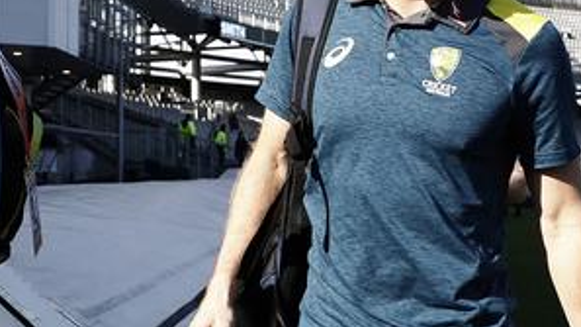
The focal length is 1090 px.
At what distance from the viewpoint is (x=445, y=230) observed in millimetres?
2056

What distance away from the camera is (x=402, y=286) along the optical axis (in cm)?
208

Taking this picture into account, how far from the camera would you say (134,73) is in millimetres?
44656

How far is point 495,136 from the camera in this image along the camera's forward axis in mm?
2045

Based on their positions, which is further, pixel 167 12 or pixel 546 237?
pixel 167 12

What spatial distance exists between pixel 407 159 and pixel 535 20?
35cm

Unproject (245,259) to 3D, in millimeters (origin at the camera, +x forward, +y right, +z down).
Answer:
(2311, -96, 203)

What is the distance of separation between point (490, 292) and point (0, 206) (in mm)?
986

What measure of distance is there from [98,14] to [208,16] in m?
12.7

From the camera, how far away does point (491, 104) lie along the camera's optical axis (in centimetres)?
201

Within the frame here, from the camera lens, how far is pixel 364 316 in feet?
6.90

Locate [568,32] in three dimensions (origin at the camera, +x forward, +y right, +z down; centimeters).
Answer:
(6149, 1539, -729)

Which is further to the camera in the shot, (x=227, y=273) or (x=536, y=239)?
(x=536, y=239)

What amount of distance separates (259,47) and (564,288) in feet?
147

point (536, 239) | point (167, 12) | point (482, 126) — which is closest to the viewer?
point (482, 126)

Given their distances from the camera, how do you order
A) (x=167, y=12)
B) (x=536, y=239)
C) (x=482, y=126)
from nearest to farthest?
(x=482, y=126) → (x=536, y=239) → (x=167, y=12)

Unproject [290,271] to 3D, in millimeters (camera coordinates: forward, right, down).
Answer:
(2344, -1, 231)

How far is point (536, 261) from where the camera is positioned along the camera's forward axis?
14.2 m

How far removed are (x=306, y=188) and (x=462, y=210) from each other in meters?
0.36

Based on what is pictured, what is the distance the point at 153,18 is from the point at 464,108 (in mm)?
38791

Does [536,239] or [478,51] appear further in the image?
[536,239]

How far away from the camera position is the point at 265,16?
49.1m

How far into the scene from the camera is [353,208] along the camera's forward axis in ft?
6.99
